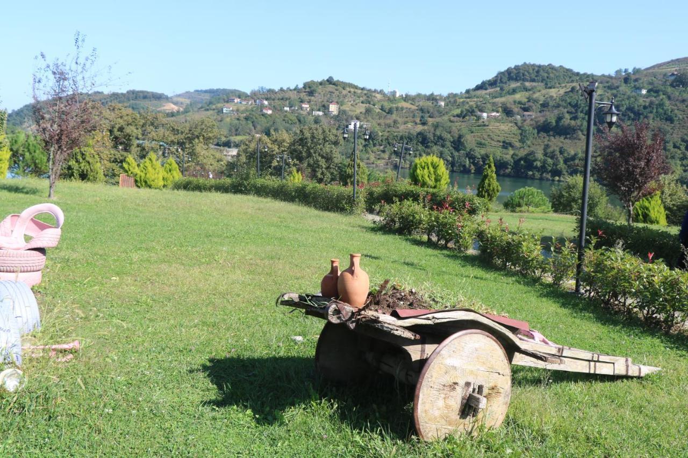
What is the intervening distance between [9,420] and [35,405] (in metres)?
0.19

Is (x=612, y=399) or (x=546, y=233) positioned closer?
(x=612, y=399)

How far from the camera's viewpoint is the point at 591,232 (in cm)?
1244

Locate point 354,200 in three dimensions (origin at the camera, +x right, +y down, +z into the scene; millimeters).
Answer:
(404, -1118, 19594)

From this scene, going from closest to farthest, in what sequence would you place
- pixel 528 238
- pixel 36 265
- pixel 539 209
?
pixel 36 265 → pixel 528 238 → pixel 539 209

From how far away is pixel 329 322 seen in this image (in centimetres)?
388

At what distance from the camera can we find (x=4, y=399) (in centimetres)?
335

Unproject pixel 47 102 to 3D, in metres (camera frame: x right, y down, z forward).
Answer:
(-9.58, -4.10, 16.45)

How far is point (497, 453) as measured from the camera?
3.05m

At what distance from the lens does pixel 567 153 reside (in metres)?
65.5

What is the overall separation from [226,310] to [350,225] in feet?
33.1

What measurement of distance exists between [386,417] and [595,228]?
10826 mm

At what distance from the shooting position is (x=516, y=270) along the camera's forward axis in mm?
10070

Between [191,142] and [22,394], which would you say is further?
[191,142]

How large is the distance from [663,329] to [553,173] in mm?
65346

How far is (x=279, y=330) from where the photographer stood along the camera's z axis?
534cm

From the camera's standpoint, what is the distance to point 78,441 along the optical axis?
3113mm

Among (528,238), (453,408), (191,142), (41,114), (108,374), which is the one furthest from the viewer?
(191,142)

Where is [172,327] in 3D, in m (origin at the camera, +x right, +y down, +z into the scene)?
(-1.79, 1.03, 5.33)

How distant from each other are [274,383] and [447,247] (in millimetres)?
9147

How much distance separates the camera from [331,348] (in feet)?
12.9

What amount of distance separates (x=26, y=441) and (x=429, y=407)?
2.41 m

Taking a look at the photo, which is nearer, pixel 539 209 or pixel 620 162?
pixel 620 162
